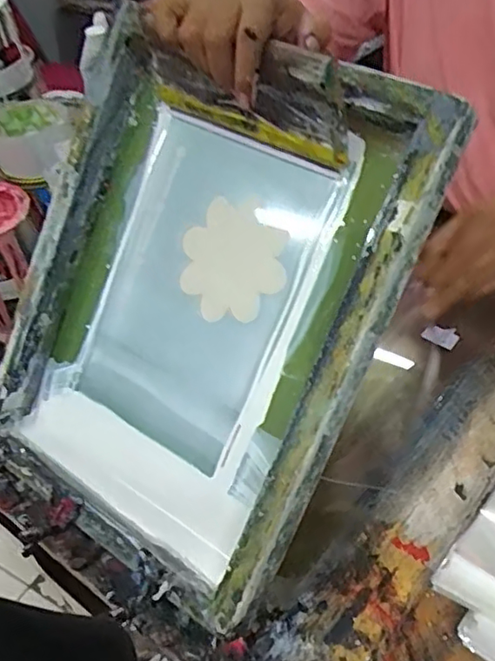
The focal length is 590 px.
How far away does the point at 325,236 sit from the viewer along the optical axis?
1.690 feet

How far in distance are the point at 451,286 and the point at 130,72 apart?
1.222ft

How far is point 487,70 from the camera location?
2.547 feet

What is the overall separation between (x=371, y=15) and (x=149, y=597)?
75.5cm

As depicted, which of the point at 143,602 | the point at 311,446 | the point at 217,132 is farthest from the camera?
the point at 217,132

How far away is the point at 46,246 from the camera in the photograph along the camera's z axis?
0.64m

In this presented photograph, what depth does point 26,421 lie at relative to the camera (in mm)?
665

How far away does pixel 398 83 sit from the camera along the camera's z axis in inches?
17.81

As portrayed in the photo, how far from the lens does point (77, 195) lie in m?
0.63

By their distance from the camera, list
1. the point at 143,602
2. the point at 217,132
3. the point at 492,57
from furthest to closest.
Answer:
the point at 492,57, the point at 217,132, the point at 143,602

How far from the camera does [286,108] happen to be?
19.25 inches

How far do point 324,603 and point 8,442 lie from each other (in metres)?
0.36

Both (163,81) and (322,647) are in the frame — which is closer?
(322,647)

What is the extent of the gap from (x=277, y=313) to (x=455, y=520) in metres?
0.27

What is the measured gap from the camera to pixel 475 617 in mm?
448

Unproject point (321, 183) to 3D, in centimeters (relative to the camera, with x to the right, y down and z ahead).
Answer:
(6.4, -12.1, 51.9)

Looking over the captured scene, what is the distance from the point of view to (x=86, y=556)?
58.3 centimetres

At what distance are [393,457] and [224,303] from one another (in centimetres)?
24.6

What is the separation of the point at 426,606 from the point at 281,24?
1.665 ft

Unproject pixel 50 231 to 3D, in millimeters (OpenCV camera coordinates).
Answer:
(-191, -93, 632)

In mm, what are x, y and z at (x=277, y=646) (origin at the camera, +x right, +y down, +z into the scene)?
(26, 283, 500)

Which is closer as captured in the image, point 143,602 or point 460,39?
point 143,602

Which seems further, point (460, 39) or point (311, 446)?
point (460, 39)
